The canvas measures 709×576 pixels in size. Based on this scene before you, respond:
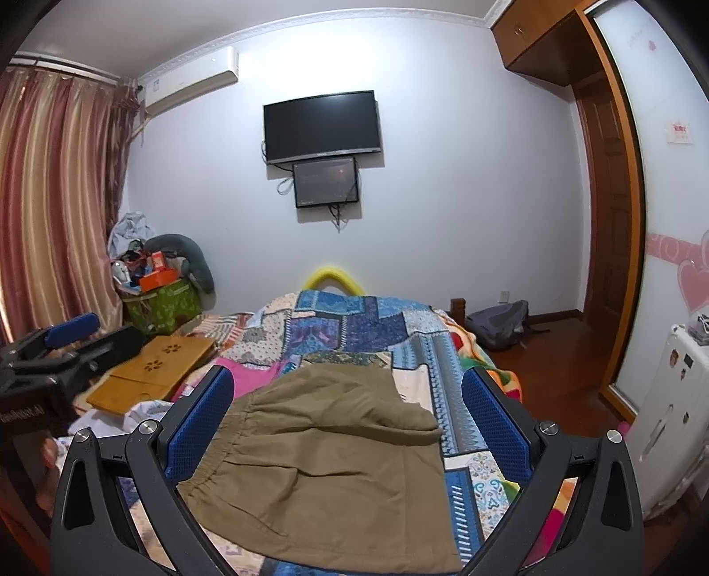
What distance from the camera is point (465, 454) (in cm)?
35.4

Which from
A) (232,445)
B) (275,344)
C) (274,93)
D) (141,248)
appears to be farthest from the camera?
(141,248)

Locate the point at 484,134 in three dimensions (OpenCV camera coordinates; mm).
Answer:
(944, -1095, 1467)

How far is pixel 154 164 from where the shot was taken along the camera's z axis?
5.236ft

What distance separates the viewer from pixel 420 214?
1655 millimetres

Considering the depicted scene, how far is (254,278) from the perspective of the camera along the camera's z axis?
1818 millimetres

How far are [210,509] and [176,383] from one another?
1.984 ft

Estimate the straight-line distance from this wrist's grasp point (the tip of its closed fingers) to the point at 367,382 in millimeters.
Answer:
459

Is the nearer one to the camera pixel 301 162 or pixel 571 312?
pixel 301 162

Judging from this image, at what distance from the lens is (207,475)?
0.873 ft

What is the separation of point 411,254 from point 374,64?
1364 mm

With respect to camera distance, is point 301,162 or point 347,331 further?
point 301,162

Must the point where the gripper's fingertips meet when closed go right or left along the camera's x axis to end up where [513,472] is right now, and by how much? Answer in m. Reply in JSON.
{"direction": "right", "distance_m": 0.055}

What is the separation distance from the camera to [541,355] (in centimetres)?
143.8

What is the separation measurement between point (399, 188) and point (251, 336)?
4.180ft

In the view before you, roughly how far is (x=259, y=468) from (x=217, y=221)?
1787 mm

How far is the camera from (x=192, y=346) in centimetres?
92.3

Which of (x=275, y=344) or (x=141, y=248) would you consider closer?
(x=275, y=344)

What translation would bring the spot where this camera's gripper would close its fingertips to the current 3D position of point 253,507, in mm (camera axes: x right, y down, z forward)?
(-104, 201, 92)

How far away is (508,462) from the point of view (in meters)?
0.069

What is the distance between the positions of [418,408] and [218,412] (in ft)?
1.366

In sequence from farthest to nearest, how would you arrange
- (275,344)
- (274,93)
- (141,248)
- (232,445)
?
1. (141,248)
2. (274,93)
3. (275,344)
4. (232,445)

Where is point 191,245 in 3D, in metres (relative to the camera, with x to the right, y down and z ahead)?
(-1.062, -0.332, 1.634)

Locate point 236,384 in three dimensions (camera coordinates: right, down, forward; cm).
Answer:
(-29.0, 23.9, 65.5)

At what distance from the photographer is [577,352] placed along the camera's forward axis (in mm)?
1362

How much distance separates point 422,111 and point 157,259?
196.7 centimetres

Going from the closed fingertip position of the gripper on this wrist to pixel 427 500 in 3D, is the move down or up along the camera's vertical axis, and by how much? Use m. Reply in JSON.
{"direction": "down", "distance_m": 0.237}
